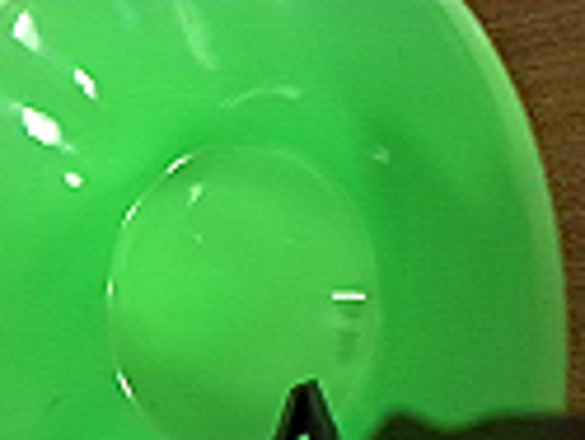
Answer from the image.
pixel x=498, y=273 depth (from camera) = 81 millimetres
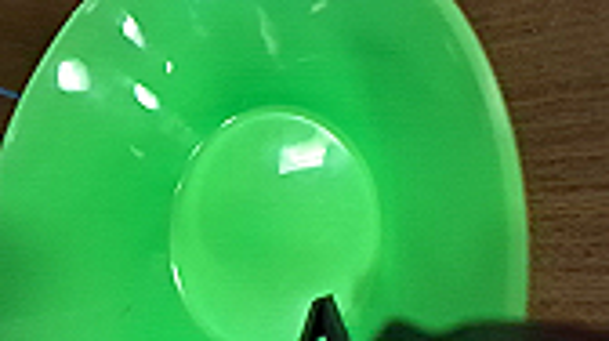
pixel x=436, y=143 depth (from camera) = 97 millimetres
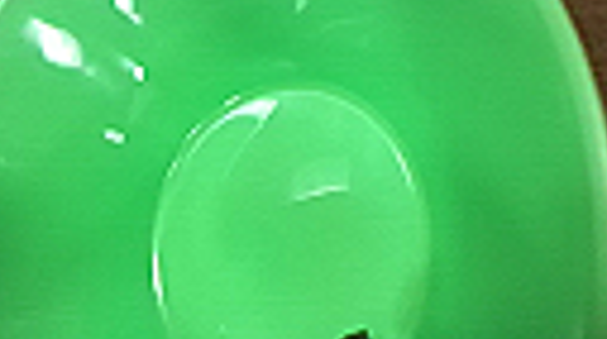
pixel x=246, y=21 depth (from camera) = 170 millimetres
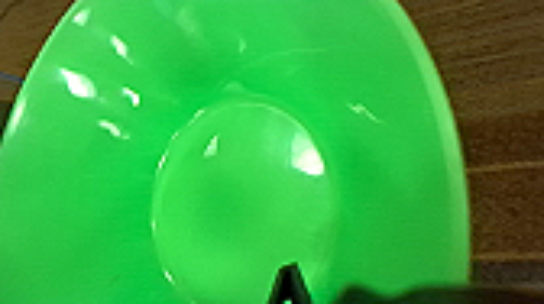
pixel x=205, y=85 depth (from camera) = 184 millimetres
